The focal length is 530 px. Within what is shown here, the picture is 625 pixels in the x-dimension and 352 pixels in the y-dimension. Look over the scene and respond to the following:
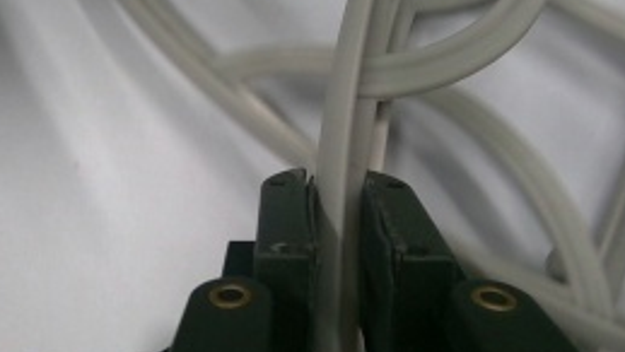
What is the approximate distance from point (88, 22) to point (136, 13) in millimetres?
17

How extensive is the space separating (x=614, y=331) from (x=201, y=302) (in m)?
0.110

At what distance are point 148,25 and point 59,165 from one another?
0.186ft

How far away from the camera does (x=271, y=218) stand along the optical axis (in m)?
0.088

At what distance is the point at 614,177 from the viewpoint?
0.545 ft

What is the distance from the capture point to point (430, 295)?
0.244 ft

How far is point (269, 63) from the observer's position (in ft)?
0.570

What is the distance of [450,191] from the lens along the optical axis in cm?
16.2

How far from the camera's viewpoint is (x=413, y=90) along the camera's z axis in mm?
134

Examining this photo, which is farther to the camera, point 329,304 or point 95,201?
point 95,201

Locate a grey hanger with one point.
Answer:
[346,162]

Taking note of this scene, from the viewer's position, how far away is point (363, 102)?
0.135m

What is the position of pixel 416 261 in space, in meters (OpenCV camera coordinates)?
(0.014, 0.012, 0.074)

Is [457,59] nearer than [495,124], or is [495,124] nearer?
[457,59]

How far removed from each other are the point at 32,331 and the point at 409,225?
4.60 inches

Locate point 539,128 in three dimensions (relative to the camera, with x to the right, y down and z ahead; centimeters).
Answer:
(7.2, -1.5, 17.1)

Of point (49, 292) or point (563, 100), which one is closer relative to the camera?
point (49, 292)

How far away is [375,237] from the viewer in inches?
3.42
